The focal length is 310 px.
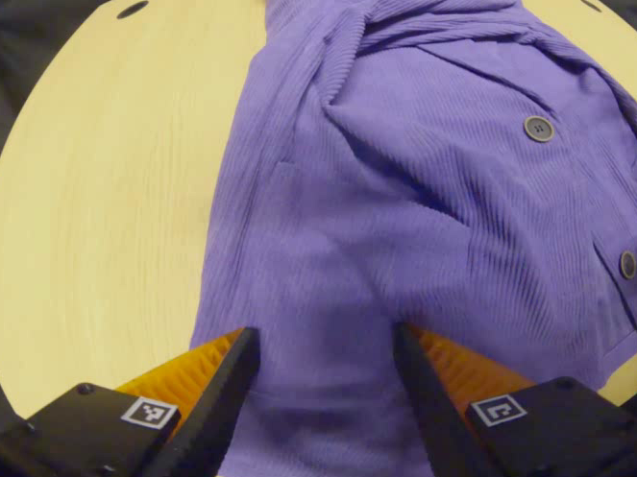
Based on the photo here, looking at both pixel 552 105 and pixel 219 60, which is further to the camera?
pixel 219 60

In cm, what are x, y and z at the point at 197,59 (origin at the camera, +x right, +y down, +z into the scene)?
(-11.5, -18.5, 22.4)

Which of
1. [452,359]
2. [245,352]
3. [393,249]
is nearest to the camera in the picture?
[452,359]

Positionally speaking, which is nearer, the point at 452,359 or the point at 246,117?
the point at 452,359

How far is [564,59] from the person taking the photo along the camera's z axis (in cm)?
17.1

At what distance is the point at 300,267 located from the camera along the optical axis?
0.514ft

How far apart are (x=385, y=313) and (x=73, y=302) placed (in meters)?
0.217

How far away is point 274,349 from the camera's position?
149 mm

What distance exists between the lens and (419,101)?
17.7cm

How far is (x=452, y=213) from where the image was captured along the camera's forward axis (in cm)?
15.2

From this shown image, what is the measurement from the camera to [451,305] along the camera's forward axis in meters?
0.141

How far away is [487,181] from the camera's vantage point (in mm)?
143

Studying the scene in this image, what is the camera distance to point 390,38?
0.186 m

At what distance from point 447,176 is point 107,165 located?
24.6 centimetres

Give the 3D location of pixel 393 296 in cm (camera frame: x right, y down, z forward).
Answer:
(3.7, 3.3, 14.7)

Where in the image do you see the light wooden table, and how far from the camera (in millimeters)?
(115, 190), 191 millimeters

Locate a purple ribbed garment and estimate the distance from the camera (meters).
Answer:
(442,190), 0.151 meters

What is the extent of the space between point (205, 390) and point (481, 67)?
28.0 centimetres

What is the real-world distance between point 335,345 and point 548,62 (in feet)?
1.030
